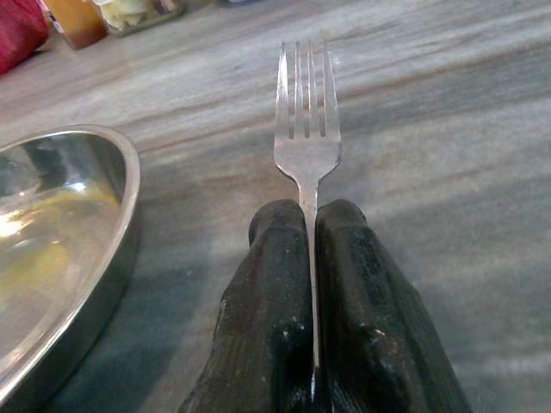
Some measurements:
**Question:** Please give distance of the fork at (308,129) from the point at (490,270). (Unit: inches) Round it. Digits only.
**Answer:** 3

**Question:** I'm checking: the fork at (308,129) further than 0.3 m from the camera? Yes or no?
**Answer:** no

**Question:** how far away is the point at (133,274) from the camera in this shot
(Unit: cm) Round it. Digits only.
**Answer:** 13

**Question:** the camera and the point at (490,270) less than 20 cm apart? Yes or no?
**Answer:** yes

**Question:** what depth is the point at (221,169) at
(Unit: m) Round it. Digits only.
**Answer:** 0.16

